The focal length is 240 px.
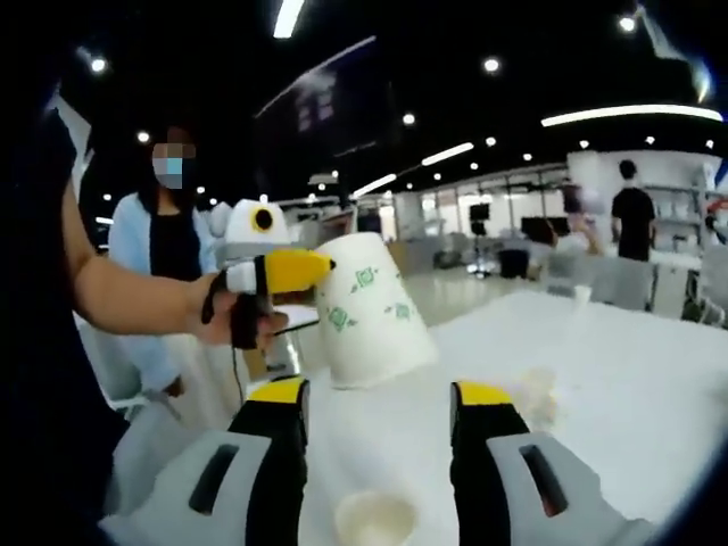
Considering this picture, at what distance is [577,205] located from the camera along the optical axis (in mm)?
1945

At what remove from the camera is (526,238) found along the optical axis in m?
4.141

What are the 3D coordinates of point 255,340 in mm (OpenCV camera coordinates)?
(-124, 67, 219)

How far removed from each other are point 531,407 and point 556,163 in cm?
571.9

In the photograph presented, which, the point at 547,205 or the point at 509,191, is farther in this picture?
the point at 509,191

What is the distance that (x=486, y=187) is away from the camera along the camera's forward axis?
17.151 ft

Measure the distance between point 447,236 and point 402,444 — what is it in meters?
6.010

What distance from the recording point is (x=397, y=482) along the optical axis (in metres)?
0.245

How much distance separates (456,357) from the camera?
574mm

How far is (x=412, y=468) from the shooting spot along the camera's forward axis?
0.270 meters

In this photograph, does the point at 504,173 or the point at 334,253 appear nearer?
the point at 334,253

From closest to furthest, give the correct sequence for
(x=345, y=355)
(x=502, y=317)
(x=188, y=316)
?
(x=345, y=355), (x=188, y=316), (x=502, y=317)

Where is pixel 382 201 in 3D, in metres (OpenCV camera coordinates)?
(0.180, -1.956, 6.181)

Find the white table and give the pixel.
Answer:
(619, 375)

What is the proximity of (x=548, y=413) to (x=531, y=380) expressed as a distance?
0.073m

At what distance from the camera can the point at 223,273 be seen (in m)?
0.184

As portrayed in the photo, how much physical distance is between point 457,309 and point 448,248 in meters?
2.977

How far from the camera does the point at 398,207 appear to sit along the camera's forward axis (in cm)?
612.0
